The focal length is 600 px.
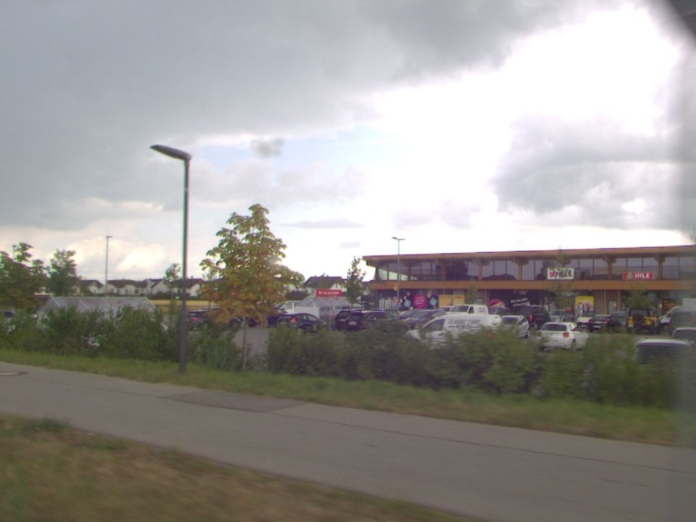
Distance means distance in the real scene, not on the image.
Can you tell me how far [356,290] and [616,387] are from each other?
3178 centimetres

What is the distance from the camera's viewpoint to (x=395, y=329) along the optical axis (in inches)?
488

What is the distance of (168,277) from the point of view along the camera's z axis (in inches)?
3261

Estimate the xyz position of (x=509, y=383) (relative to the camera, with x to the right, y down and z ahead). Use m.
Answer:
(2.77, 2.02, 10.10)

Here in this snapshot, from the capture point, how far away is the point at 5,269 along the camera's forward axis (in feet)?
89.8

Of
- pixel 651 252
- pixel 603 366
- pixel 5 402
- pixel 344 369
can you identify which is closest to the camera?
pixel 5 402

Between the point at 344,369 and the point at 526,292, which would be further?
the point at 526,292

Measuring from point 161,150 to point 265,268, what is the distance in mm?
9032

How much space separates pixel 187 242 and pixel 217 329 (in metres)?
8.00

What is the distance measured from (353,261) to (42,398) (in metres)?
33.3

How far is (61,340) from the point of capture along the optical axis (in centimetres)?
2044

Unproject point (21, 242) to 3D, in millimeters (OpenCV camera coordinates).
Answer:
(-14121, -760, 28194)

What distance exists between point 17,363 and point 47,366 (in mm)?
1302

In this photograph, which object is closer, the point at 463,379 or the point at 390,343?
the point at 463,379

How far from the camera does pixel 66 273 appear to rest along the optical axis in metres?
72.4

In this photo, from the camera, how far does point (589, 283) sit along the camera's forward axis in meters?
62.8

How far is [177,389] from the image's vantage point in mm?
10192

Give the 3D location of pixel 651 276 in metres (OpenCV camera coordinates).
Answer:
(31.08, 1.59, 58.80)

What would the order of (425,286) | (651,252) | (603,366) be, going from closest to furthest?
(603,366) < (651,252) < (425,286)

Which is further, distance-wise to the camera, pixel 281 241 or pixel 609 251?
pixel 609 251

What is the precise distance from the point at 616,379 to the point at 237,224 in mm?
12584

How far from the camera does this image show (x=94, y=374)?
1228 centimetres

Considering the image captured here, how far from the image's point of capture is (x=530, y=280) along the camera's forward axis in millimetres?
67129
